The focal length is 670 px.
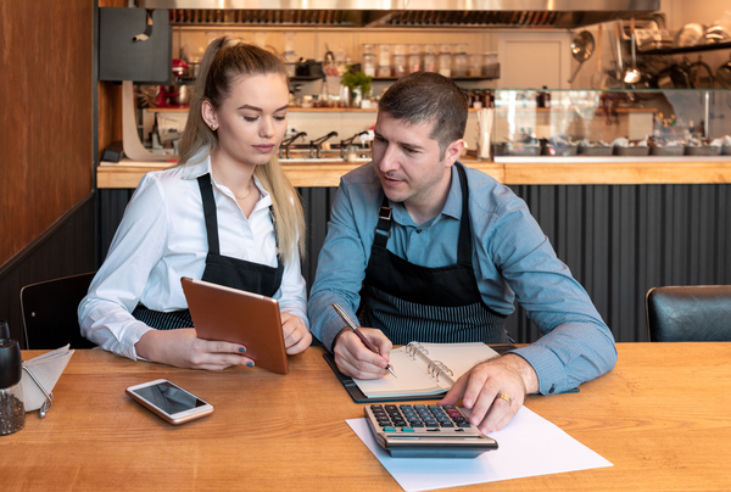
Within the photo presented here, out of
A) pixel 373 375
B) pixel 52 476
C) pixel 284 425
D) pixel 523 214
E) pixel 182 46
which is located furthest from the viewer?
pixel 182 46

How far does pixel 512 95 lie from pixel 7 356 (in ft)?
9.10

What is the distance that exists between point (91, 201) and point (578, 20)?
12.8 feet

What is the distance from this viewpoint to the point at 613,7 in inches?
182

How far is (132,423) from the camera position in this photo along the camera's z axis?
1004 mm

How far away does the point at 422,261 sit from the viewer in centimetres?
171

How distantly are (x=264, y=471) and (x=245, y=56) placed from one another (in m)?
1.03

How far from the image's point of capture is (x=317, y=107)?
6371 mm

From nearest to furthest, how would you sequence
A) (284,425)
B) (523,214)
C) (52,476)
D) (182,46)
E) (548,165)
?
(52,476), (284,425), (523,214), (548,165), (182,46)

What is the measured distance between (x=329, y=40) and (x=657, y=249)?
4.49 metres

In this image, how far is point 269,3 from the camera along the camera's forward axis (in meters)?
4.66

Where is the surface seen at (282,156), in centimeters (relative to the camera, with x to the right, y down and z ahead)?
(-52, -56, 418)

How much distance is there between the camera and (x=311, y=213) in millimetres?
3250

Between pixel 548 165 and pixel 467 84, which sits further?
pixel 467 84

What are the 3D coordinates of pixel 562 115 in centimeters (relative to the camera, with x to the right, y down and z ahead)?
(97, -65, 333)

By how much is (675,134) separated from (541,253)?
228cm

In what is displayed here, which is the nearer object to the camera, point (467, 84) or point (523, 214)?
point (523, 214)

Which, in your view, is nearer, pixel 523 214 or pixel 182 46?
pixel 523 214

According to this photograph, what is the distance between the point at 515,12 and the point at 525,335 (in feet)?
9.74

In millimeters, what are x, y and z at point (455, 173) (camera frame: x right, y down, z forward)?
(226, -183, 1697)

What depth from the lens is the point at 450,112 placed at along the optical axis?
157 centimetres

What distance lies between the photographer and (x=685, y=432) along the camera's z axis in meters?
1.00

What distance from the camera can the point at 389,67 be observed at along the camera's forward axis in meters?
6.72
